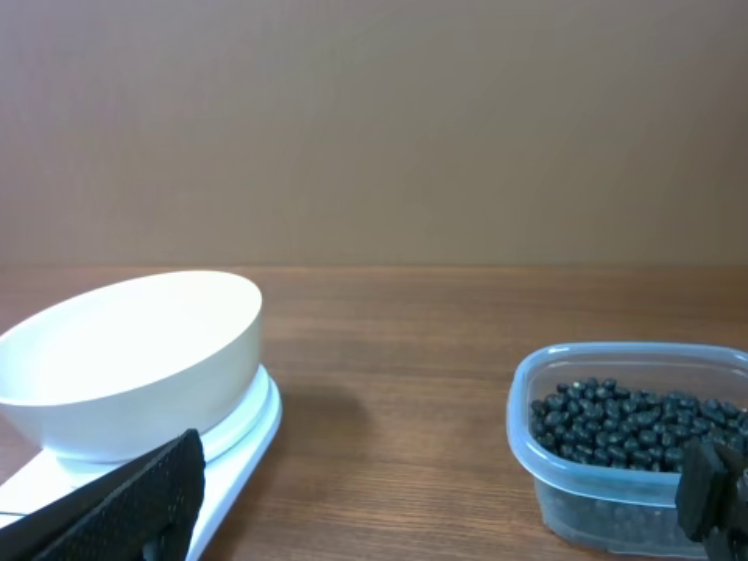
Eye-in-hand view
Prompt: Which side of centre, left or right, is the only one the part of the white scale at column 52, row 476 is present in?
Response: left

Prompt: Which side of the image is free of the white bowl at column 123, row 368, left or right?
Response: right

